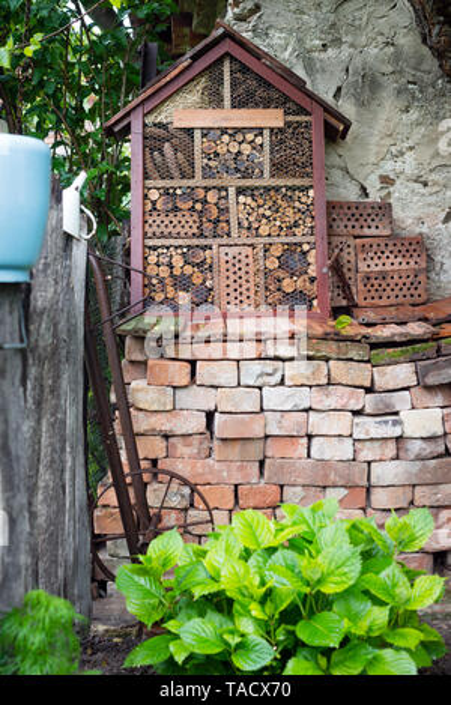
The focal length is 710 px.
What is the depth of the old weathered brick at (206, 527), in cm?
396.5
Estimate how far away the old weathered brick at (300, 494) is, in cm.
398.0
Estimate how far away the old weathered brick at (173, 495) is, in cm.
397.5
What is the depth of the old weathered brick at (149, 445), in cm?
397.7
